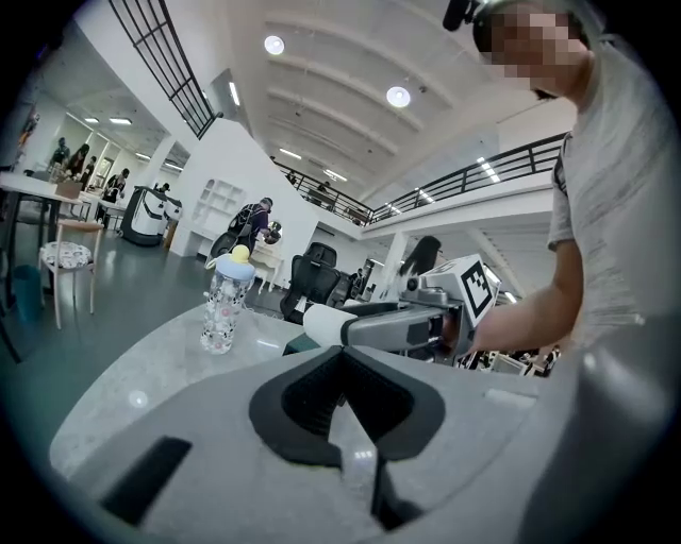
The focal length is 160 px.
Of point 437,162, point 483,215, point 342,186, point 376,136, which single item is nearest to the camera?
point 483,215

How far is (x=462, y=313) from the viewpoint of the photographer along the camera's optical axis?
0.144 meters

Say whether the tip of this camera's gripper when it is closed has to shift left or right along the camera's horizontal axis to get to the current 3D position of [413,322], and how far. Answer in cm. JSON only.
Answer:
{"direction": "right", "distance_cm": 5.6}

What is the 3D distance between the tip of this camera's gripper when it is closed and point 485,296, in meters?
0.174

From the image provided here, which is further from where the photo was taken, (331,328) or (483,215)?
(483,215)

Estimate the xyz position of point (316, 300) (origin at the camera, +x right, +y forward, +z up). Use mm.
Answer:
(-259, 1659, -327)

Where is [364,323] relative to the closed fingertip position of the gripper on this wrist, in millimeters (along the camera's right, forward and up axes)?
(11, 18, 8)

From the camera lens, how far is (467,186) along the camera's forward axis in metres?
2.406

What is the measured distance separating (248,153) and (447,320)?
4846mm

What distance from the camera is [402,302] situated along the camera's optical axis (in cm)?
21.1

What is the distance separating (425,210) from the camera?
292.8 cm

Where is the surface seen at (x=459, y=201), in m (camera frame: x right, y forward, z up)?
(1.916, 2.150, 1.107)

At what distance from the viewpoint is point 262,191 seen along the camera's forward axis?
3404 mm

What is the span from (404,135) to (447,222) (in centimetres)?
387.8

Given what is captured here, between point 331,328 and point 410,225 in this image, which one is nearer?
point 331,328

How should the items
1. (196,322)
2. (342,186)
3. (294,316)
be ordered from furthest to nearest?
(342,186) > (294,316) > (196,322)

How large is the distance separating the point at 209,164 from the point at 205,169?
15.8 centimetres

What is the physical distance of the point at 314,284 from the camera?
1588 millimetres

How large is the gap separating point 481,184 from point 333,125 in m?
5.120

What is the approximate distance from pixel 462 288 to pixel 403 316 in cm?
7.6

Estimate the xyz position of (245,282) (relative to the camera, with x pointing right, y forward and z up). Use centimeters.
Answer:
(-19.5, 29.8, -2.6)

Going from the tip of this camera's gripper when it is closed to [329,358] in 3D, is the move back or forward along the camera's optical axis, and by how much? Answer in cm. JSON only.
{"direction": "back", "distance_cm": 1.9}

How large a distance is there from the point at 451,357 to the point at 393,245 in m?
3.832

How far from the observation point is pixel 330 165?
581.1 centimetres

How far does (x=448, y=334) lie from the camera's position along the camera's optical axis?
0.504 ft

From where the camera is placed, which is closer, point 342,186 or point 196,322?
point 196,322

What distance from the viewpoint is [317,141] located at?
5304mm
